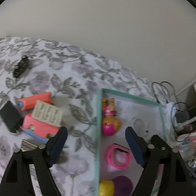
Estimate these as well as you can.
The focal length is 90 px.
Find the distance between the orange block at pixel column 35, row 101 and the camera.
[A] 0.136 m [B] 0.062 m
A
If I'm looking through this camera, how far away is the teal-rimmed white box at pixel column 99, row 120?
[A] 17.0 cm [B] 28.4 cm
A
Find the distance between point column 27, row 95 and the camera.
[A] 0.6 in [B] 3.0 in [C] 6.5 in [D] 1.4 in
C
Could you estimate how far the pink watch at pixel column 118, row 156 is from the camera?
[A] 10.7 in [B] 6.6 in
B
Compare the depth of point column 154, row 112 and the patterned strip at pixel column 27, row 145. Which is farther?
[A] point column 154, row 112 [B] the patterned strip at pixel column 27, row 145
A
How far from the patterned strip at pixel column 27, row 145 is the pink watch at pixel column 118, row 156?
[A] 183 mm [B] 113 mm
A
